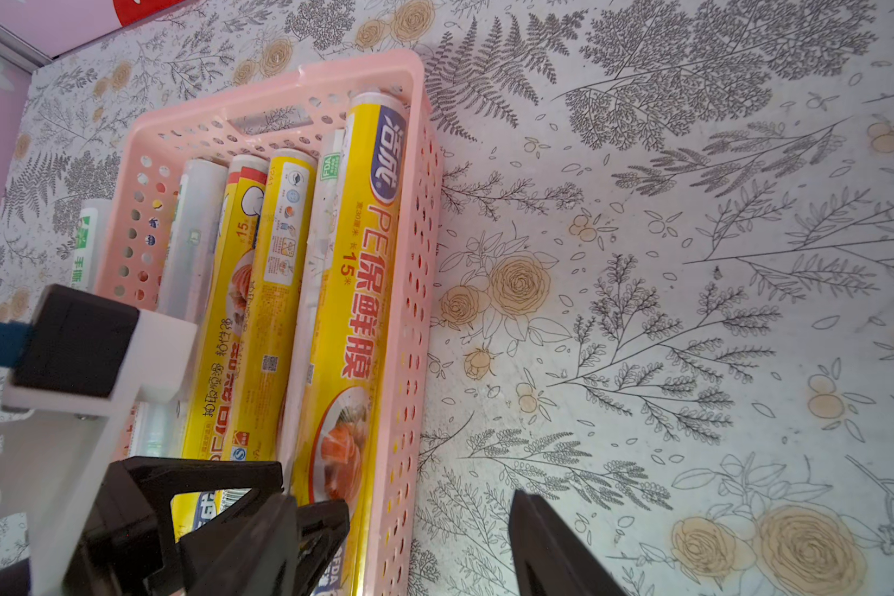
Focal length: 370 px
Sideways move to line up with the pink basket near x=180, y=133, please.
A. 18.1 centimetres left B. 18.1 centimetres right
A
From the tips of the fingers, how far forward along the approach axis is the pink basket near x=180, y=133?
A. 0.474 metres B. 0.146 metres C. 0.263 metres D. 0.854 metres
C
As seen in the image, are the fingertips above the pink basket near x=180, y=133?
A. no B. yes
A
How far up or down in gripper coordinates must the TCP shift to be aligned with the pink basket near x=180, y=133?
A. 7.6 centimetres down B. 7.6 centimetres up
B
